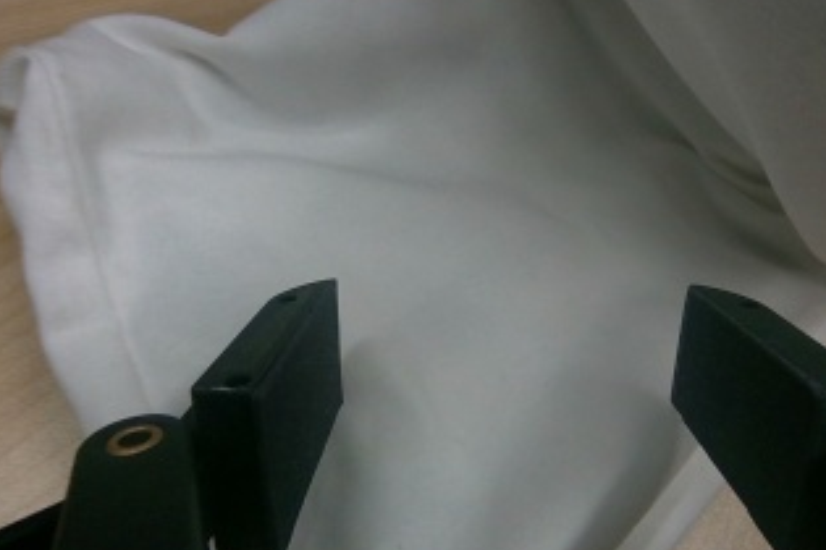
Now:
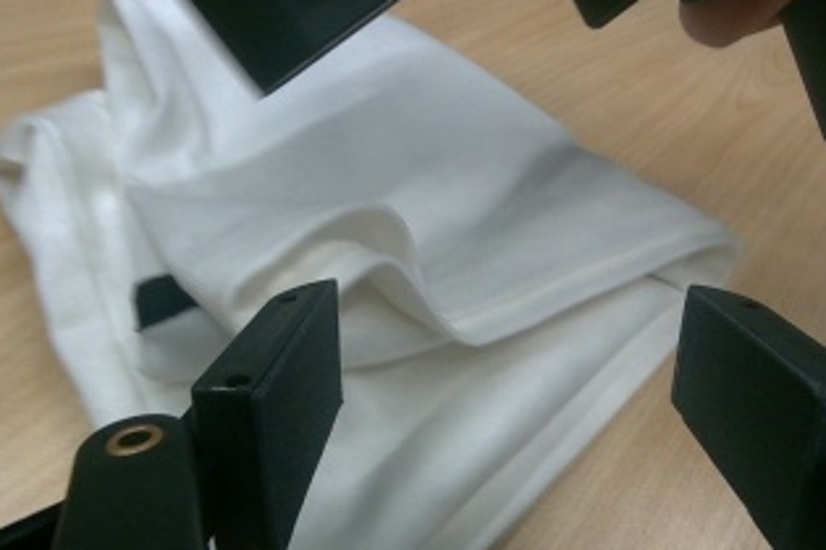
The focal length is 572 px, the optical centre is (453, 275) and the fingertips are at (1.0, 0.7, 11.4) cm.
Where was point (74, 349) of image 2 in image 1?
[67, 348]
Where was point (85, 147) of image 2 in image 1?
[94, 91]
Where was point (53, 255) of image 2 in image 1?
[44, 231]
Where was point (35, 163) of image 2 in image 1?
[27, 109]
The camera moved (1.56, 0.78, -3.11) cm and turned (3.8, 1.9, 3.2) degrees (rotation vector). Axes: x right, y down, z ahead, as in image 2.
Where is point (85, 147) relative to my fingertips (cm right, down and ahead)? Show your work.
In image 1: (94, 91)
Lens distortion: small
Without the rotation = (94, 91) rotated by (-3.8, -1.9, -3.2) degrees = (65, 149)
Parallax in x = 65 - 85 = -20 px
Pixels from centre = 65 - 453 = -388 px
Depth = (focal length * move right - pixels from centre * move ahead) / parallax = (572 * 1.56 - (-388) * (-3.11)) / (-20) = (892.32 - 1206.68) / (-20) = -314.36 / (-20) = 15.7 cm
Right of the camera ≈ -10.3 cm
Down from the camera ≈ -3.6 cm
From the fingertips = (right, down, depth) - fingertips = (-10.3, -3.6, 15.7) - (1.0, 0.7, 11.4) = (-11.3, -4.3, 4.3) cm
If I closed now, would that point be between the fingertips? no
